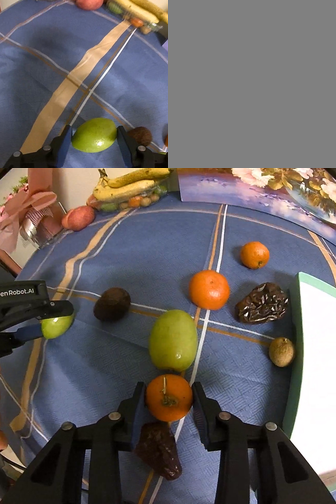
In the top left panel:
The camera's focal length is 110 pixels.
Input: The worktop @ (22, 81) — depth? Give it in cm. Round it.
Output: 15 cm
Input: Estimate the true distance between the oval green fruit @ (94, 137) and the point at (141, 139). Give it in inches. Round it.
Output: 3 in
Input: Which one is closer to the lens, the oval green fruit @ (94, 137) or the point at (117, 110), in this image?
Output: the oval green fruit @ (94, 137)
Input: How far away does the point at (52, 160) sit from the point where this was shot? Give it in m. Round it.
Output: 0.06 m
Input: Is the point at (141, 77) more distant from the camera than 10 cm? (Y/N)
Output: Y
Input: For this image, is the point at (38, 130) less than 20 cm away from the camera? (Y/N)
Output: Y
